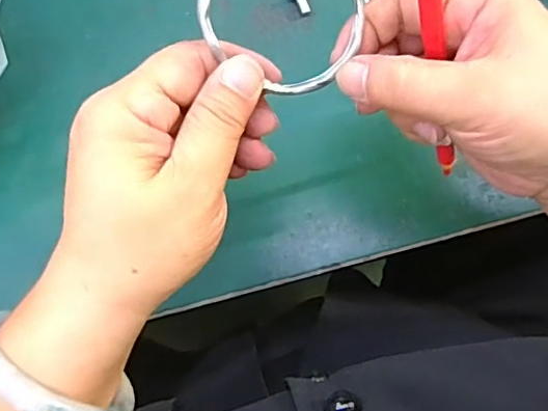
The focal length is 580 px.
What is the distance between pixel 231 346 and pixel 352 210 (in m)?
0.14

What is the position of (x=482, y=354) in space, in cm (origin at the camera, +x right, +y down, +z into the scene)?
(7.8, 5.4, 22.5)

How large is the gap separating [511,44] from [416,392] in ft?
0.41

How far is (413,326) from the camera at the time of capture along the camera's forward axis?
0.35m

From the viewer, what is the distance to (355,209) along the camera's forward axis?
0.33m

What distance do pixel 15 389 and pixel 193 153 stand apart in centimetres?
10.0

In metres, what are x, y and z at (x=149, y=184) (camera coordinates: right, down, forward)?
(-0.041, -0.008, 0.194)

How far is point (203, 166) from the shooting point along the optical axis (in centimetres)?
20.1

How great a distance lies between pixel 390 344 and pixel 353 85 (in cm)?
16.1

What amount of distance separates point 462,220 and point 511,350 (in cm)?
11.1

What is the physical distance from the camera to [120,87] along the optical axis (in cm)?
20.1

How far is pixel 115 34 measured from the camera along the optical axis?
362 millimetres

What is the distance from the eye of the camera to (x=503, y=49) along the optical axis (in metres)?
0.20

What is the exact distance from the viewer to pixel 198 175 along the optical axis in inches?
7.86

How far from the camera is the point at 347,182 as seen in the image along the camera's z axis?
335 mm

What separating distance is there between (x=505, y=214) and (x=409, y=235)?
5.4 cm

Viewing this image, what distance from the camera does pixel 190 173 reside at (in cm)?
19.9

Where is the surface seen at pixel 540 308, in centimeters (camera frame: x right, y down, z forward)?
(19.0, 7.2, 42.9)
